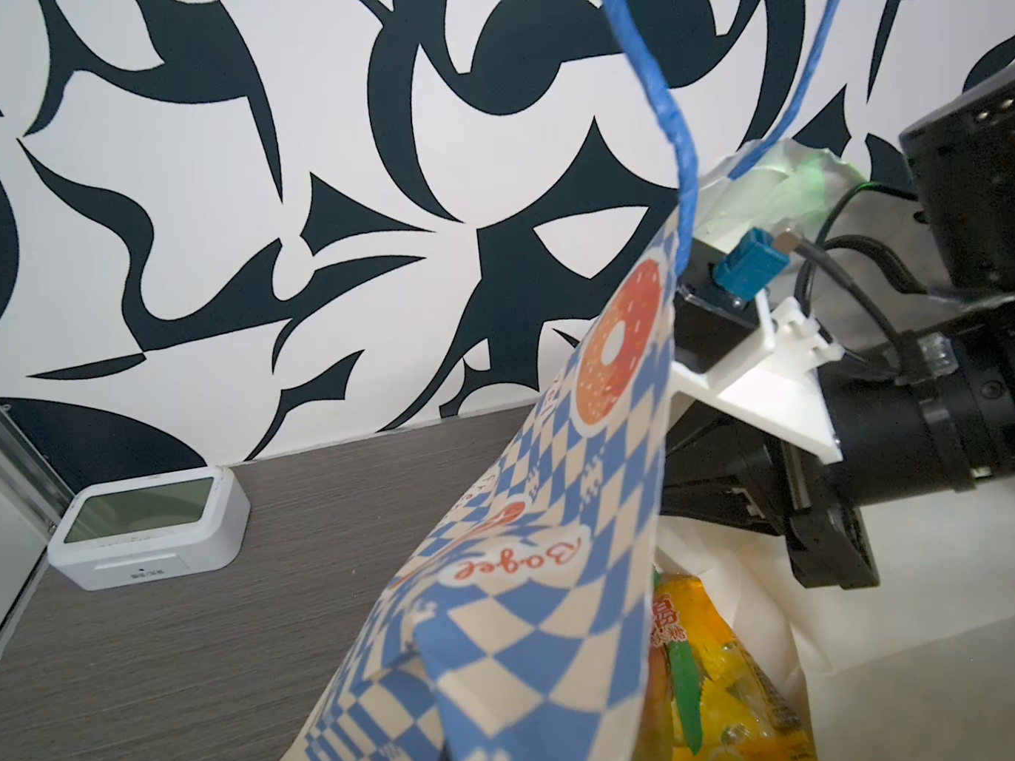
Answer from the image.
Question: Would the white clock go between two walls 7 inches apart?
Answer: yep

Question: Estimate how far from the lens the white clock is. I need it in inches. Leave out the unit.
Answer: 15.9

